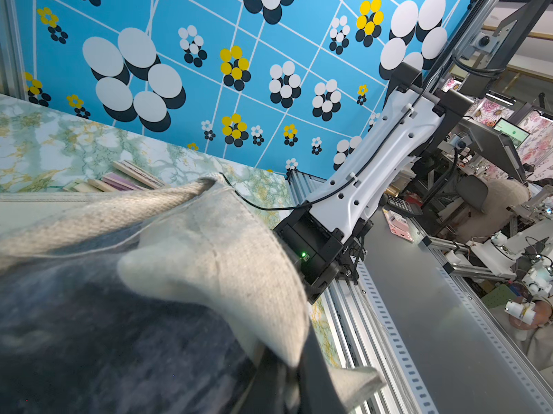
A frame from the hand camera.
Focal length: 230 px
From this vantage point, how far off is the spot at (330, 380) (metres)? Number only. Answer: 0.063
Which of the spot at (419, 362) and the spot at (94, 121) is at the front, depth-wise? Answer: spot at (419, 362)
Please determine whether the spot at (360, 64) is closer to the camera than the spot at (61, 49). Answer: nope
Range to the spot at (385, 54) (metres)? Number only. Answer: 0.624
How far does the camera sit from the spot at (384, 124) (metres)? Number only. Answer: 0.268
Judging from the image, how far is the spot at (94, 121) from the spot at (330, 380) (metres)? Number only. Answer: 0.731
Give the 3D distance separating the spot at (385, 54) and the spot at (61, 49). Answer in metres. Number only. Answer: 0.793
